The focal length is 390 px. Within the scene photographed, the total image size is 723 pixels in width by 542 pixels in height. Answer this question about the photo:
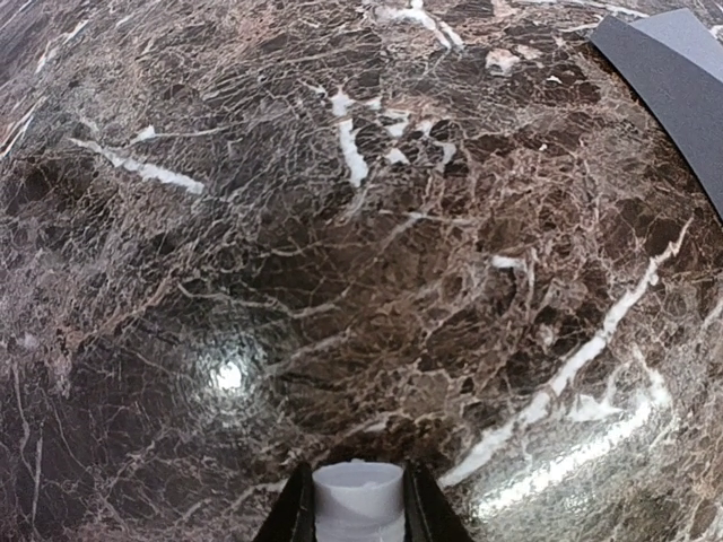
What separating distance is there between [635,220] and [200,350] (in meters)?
0.15

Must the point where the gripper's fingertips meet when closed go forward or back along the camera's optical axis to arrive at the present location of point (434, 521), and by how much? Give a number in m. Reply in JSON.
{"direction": "back", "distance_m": 0.026}

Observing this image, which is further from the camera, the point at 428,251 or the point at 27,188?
the point at 27,188

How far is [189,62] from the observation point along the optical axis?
5.54 inches

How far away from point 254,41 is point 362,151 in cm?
7.4

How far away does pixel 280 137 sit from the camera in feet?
0.42

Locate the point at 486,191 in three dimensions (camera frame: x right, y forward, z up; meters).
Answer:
(0.043, 0.118, 0.026)

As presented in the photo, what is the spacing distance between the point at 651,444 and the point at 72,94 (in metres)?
0.29

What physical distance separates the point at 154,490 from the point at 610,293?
166 mm

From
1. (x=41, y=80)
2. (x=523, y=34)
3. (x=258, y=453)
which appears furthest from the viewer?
(x=41, y=80)

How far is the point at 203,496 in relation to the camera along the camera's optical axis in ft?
0.34

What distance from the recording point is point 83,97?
0.473 feet

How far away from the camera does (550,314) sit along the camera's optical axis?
0.11 m

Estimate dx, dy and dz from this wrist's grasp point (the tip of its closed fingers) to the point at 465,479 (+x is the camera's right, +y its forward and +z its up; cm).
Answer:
(3.1, 0.8, -0.7)

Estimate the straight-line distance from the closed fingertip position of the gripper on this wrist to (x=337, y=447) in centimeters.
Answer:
1.5

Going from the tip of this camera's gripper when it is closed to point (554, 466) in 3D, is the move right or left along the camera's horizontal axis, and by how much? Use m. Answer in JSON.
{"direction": "right", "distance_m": 0.060}

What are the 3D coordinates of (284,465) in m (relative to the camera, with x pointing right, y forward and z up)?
(-0.020, 0.105, -0.058)

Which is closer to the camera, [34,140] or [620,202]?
[620,202]

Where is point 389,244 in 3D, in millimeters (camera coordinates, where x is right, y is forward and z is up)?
(11, 117, 8)

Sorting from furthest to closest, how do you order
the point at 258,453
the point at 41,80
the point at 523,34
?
the point at 41,80 > the point at 523,34 > the point at 258,453

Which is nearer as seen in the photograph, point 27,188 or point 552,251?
point 552,251

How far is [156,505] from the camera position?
10.4 centimetres

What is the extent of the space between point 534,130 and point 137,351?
15.8 centimetres

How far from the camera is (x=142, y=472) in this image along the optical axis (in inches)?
4.20

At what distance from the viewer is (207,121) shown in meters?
0.13

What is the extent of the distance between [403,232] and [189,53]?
0.407 feet

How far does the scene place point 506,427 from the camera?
0.10 meters
